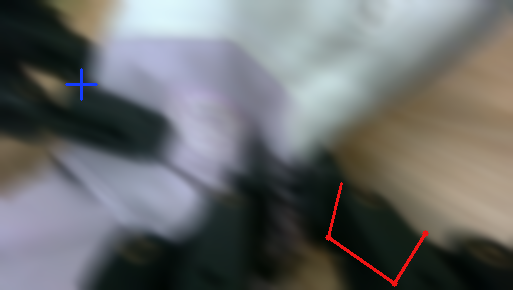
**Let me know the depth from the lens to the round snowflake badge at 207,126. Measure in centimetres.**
The depth is 9.0 cm.

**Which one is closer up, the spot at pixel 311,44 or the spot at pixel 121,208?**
I'd say the spot at pixel 311,44.

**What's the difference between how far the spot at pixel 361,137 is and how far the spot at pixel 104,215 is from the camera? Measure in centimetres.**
The spot at pixel 361,137 is 2.6 cm farther back.

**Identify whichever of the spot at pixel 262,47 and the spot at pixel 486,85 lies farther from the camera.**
I think the spot at pixel 486,85.

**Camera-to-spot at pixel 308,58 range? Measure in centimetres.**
7.7 cm.

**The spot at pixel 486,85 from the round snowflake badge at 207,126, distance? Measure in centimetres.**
I'd say 13.2 cm.

